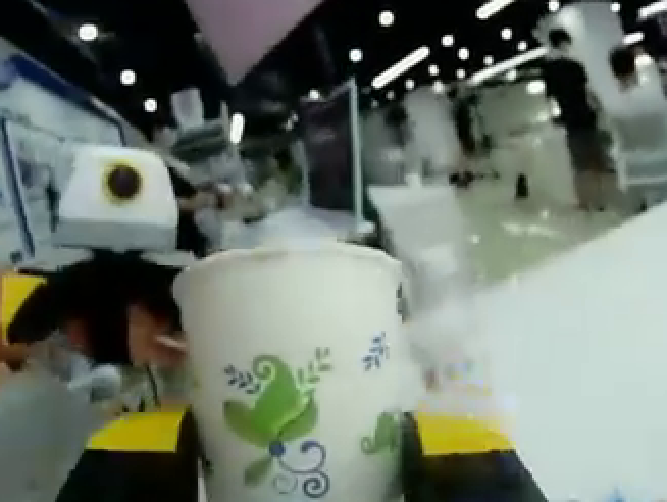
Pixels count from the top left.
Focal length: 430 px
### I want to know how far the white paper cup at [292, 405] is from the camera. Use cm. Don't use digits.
Nine centimetres

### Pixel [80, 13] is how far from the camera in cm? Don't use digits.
Two hundred seventy-one centimetres

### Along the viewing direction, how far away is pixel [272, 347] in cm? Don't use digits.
Nine centimetres

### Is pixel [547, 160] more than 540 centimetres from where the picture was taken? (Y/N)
N

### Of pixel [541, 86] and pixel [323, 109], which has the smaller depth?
Pixel [323, 109]

